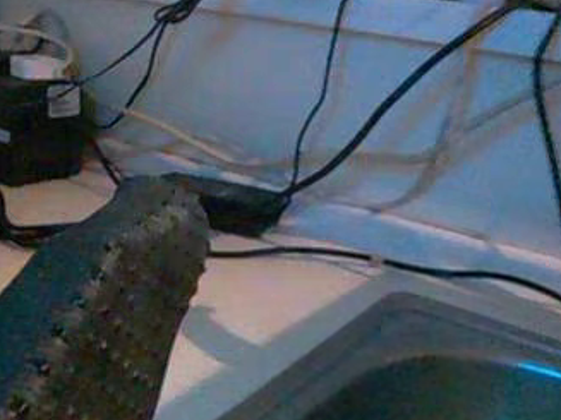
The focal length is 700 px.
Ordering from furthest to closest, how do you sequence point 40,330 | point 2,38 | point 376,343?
point 2,38 > point 376,343 > point 40,330

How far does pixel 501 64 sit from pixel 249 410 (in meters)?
0.302

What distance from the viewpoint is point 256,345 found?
464 mm

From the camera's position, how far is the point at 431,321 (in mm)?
503

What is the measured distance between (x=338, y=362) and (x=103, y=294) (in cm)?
39.2

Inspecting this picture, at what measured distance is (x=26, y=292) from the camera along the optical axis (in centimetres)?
7.1

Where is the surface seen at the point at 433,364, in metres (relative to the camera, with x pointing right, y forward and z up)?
(0.104, 0.467, -0.104)

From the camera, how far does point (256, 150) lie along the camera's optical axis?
25.90 inches

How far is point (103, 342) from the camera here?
0.239ft

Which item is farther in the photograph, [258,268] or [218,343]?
[258,268]

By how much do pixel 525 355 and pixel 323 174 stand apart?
0.203 m

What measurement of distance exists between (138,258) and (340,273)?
0.497 m

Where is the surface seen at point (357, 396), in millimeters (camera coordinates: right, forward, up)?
(49, 436, -116)

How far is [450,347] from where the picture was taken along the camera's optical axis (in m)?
0.476

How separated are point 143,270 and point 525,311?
0.487 metres

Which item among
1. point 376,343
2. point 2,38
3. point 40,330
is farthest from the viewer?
point 2,38

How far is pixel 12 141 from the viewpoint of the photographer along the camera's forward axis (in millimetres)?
710

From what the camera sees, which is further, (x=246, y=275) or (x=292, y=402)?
(x=246, y=275)

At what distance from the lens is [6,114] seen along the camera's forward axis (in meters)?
0.712

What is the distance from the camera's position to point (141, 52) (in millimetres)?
732

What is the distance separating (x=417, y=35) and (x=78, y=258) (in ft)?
1.610

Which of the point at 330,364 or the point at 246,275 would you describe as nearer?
the point at 330,364

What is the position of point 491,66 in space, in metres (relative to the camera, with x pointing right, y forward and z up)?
(0.160, 0.502, 0.109)
